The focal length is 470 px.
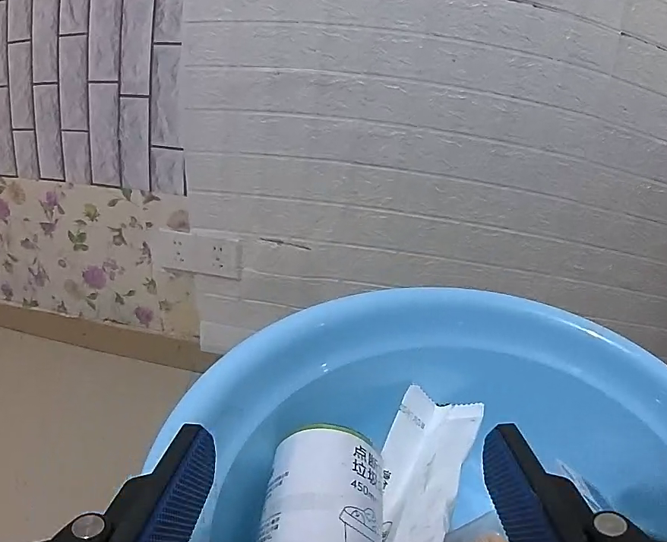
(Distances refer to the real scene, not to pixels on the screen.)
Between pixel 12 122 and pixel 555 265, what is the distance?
1150 millimetres

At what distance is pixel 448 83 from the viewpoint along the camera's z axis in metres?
0.678

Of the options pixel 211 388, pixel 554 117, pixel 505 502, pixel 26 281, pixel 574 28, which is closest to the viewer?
pixel 505 502

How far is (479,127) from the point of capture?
0.705 meters

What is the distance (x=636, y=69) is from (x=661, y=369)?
64.1cm

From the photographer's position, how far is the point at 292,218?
32.99 inches

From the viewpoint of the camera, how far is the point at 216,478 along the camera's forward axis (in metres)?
0.156

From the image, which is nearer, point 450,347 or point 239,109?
point 450,347

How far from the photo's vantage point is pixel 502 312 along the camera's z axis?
238mm

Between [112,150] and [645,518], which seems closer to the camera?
[645,518]

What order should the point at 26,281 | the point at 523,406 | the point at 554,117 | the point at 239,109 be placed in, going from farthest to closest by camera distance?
the point at 26,281 → the point at 239,109 → the point at 554,117 → the point at 523,406

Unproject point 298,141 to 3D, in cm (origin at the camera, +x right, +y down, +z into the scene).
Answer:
(-5.8, -21.7, 76.5)

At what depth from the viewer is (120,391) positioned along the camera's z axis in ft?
3.388

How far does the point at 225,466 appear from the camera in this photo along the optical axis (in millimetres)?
162

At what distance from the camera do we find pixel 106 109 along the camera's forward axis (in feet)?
2.533

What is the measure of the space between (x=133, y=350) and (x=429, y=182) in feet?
2.657

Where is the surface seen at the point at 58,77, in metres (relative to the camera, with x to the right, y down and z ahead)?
(-0.535, -0.386, 0.745)

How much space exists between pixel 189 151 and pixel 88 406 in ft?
2.148

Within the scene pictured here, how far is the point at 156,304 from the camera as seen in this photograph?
3.272ft

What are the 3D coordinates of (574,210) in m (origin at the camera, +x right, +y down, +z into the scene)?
(0.422, -0.114, 0.743)

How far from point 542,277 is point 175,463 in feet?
2.767

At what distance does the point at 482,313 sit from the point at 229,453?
0.483ft

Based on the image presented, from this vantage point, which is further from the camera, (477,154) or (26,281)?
(26,281)
